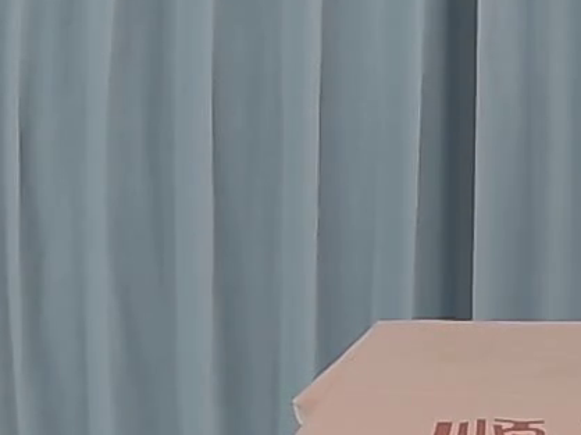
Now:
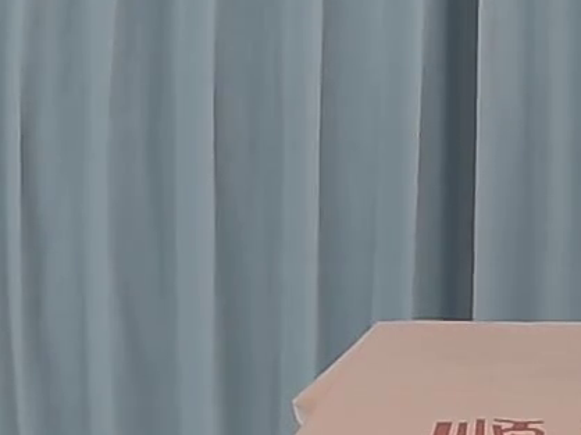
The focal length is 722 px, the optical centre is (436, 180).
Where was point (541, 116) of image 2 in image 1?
[540, 115]
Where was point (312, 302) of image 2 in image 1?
[310, 301]
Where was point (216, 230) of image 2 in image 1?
[215, 229]
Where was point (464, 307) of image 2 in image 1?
[464, 307]
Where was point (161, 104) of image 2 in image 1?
[160, 104]
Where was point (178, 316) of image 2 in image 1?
[177, 315]
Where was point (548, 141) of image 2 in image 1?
[547, 140]
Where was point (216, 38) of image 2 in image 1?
[214, 37]
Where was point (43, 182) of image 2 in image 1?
[42, 182]
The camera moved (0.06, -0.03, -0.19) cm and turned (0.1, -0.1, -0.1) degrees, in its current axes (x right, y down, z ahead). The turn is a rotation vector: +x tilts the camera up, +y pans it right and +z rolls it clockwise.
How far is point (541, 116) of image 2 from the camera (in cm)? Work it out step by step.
Same point in image 1: (540, 115)
Lens distortion: small
Corrected for the turn = (540, 115) rotated by (-0.1, 0.1, 0.1) degrees = (541, 116)
Disparity in x = 541 - 541 = 0 px, too small to triangulate
Estimated depth ~ 118.9 cm
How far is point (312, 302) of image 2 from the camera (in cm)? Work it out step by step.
Same point in image 1: (310, 301)
Lens distortion: small
Corrected for the turn = (310, 301) rotated by (-0.1, 0.1, 0.1) degrees = (311, 302)
Disparity in x = 311 - 312 = -1 px, too small to triangulate
Estimated depth ~ 117.6 cm
